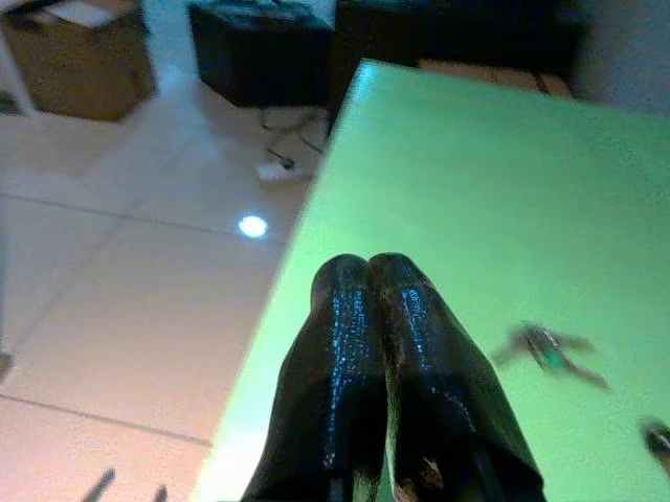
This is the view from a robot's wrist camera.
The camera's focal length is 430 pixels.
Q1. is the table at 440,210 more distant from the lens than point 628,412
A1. yes

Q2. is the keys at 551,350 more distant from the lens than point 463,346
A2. yes

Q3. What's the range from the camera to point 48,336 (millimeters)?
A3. 862 mm

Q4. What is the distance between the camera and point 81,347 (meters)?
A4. 0.849 m

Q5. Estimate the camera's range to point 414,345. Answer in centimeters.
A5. 6.6 cm

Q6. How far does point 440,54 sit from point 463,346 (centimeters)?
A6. 96.0 cm

